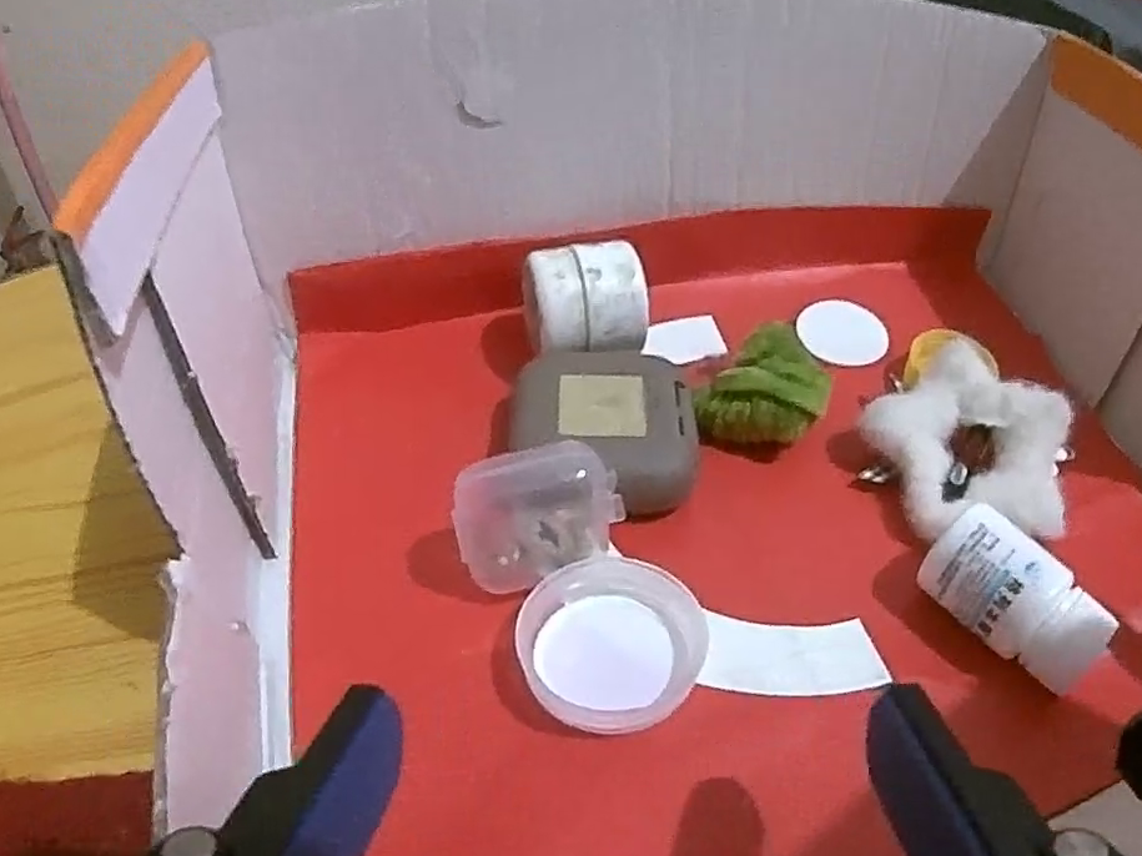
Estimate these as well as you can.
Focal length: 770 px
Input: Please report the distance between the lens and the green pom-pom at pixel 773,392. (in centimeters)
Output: 20.0 centimeters
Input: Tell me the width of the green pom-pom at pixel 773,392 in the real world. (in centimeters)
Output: 3.6 centimeters
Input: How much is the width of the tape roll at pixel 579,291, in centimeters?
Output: 3.5 centimeters
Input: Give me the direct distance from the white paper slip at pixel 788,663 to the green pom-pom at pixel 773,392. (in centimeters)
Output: 7.2 centimeters
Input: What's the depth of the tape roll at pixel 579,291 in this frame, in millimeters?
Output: 206 millimeters
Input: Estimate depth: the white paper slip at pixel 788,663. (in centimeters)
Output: 17.0 centimeters
